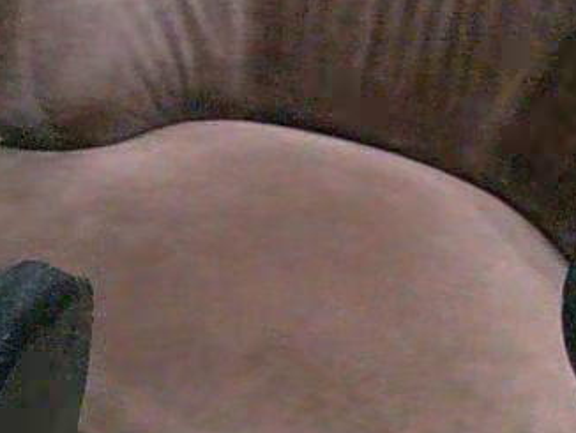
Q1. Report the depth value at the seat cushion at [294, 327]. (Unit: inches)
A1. roughly 22.9 inches

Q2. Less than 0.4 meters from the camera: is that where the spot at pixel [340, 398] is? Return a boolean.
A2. false

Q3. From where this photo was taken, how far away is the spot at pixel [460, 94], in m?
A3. roughly 0.835 meters

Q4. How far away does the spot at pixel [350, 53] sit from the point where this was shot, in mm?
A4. roughly 849 millimeters

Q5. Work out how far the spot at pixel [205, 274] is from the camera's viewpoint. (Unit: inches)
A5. roughly 24.1 inches

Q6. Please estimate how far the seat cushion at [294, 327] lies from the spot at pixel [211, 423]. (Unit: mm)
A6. roughly 105 millimeters

